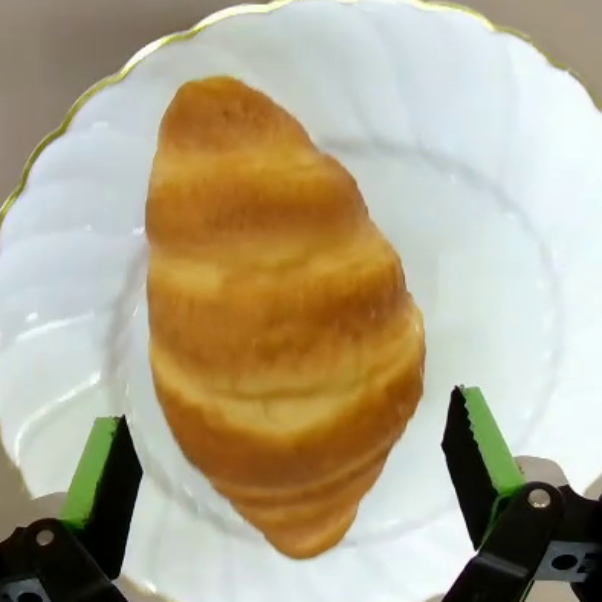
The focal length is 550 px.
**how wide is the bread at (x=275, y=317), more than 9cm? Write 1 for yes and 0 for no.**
0

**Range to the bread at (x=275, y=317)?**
Maybe 11.2cm.

